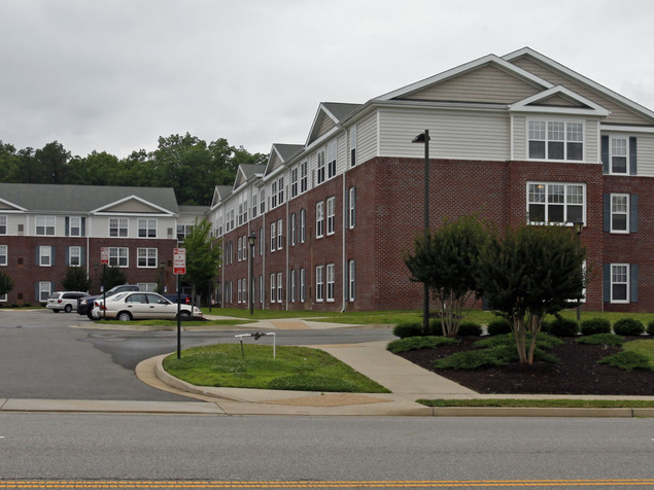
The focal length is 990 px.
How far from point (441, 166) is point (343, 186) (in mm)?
6597

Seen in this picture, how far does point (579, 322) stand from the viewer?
90.1 ft

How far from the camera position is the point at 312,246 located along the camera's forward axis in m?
54.8

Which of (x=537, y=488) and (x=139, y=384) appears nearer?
(x=537, y=488)

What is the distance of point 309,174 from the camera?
2233 inches

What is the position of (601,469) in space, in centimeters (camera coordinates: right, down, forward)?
(285, 233, 1029)

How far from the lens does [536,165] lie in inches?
1768

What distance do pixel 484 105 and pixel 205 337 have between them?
19.4 metres

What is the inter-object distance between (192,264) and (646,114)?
123 feet

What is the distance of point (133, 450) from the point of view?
10.8 metres

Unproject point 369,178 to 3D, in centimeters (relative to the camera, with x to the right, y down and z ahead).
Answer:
(194, -305, 4502)

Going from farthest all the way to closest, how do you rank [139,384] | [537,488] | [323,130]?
[323,130] > [139,384] > [537,488]

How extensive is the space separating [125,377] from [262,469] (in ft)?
35.7

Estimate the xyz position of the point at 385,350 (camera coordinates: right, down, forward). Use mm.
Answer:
(1558, 2785, 26234)

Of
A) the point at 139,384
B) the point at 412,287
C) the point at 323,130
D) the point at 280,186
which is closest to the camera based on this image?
the point at 139,384

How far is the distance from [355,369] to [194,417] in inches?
300

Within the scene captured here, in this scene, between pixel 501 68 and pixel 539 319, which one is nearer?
pixel 539 319

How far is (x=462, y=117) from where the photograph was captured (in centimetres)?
4463

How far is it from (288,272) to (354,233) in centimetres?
1365

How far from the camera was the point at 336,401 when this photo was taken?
16860mm

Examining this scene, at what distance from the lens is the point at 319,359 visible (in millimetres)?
22649

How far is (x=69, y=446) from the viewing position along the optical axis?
11019mm

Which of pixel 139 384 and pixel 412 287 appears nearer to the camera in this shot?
pixel 139 384
